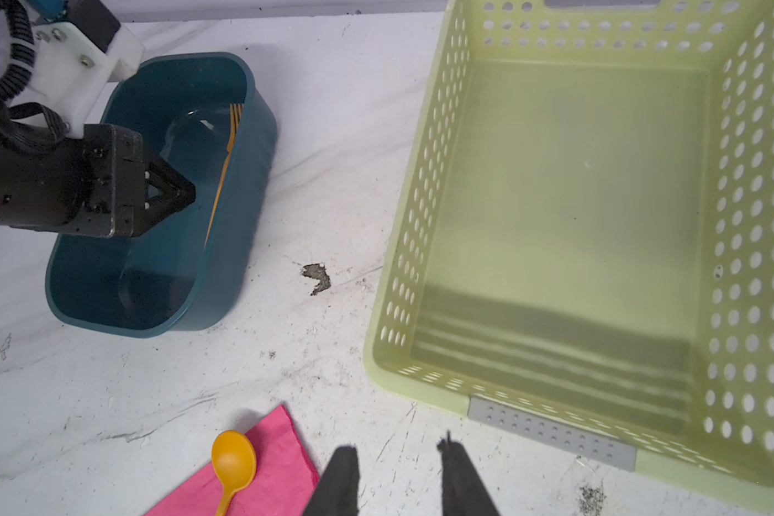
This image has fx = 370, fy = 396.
Operator: How should the gripper move sideways to line up with the orange spoon at <232, 448>: to the left or to the right?
Robot: left
Operator: From the camera's view, to reach the pale green perforated basket at <597, 284>, which way must the dark blue bin at <155, 282> travel horizontally?
Robot: right
Operator: To put the pale green perforated basket at <597, 284> at the orange spoon at <232, 448>, which way in the frame must it move? Answer with up or down.
Robot: down
Operator: After the gripper moves 0.11 meters in its pointing direction, are the fingertips short of the point level with the dark blue bin at <155, 282>? Return a boolean.
Robot: true
Operator: Would going 0.1 meters forward leave the gripper's fingertips short of the pale green perforated basket at <597, 284>? Return a boolean.
Robot: true
